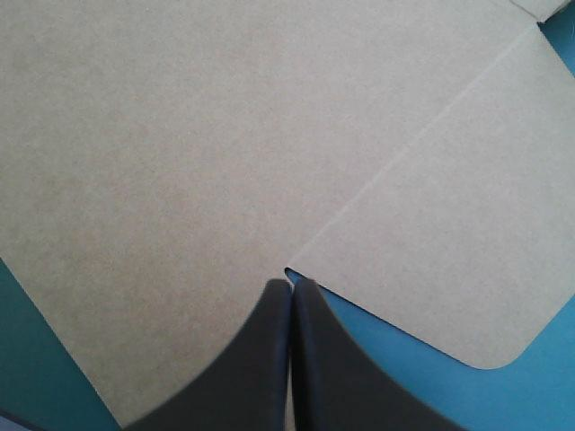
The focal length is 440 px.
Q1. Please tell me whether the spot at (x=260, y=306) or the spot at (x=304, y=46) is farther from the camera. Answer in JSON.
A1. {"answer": "spot at (x=304, y=46)"}

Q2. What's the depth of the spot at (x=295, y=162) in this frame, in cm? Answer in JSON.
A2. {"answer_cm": 22.5}

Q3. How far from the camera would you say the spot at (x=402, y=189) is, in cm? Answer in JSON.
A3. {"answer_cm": 21.6}

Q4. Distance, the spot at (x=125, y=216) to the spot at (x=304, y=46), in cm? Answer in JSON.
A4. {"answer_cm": 13.0}

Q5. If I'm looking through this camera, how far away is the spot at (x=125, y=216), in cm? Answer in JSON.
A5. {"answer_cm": 22.5}

